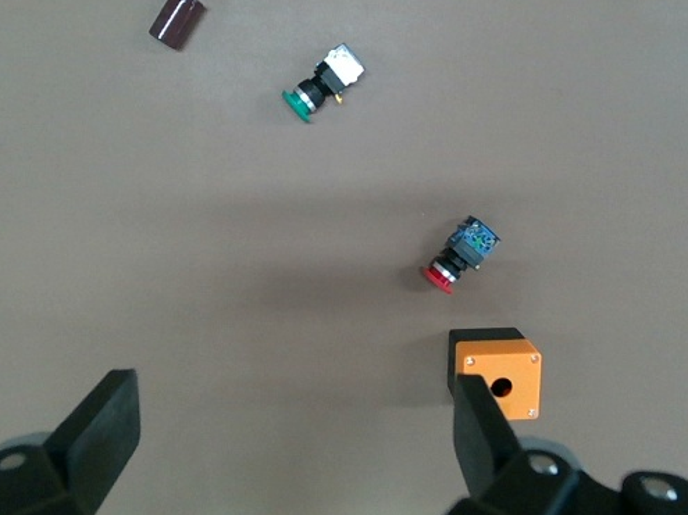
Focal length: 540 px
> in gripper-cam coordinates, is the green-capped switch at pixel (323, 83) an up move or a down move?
up
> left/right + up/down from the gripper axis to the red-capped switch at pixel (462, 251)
right by 13.9 cm / down by 4.6 cm
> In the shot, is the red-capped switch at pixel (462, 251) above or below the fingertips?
above
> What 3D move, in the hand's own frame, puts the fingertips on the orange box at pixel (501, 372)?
right by 17.4 cm / down by 16.0 cm / forward by 34.1 cm
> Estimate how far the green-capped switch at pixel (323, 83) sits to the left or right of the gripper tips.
right by 0.1 cm
